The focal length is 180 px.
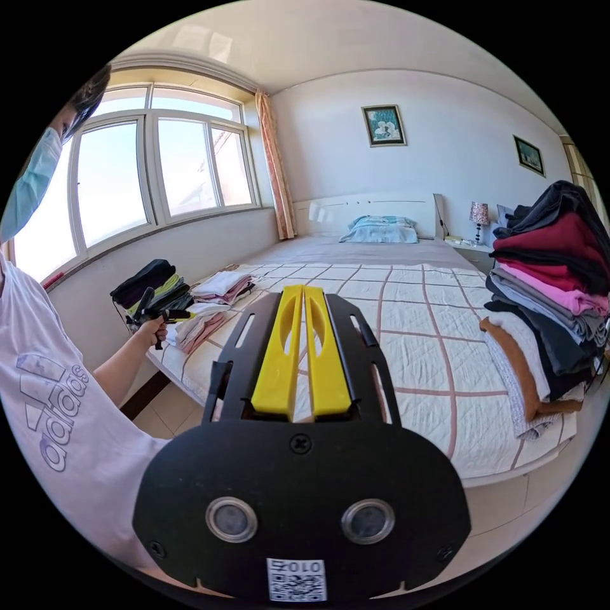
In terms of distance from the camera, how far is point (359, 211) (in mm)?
1949

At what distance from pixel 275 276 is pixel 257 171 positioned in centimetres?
192.3

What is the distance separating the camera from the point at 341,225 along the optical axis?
6.899 feet

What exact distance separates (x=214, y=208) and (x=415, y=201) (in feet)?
7.379

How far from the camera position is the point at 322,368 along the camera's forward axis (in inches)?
2.82

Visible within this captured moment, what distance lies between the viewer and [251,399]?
6.1 centimetres

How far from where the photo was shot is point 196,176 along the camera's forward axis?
1.291 metres

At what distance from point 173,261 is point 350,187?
2.098 meters

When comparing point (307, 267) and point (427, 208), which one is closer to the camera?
point (307, 267)

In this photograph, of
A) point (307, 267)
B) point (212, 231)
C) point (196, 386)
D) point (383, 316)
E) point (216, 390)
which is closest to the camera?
point (216, 390)

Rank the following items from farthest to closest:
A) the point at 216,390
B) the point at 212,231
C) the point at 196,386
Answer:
1. the point at 212,231
2. the point at 196,386
3. the point at 216,390

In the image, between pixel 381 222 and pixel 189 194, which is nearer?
pixel 189 194

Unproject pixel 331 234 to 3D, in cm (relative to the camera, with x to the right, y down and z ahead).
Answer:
(33.8, -96.9, 215.1)

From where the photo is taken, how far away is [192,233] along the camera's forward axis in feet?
4.196

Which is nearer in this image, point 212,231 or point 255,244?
point 212,231

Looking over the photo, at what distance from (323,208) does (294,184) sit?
1.806ft

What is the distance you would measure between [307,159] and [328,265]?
1.859 meters

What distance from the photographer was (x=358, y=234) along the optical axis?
1710 millimetres

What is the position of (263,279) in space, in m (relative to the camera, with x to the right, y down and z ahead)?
(-0.255, -0.191, 1.063)

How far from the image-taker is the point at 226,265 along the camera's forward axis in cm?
163.1

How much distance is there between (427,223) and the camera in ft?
5.343

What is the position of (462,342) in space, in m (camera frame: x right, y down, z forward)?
(0.448, 0.090, 0.383)

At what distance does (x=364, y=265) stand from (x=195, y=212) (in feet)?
5.331
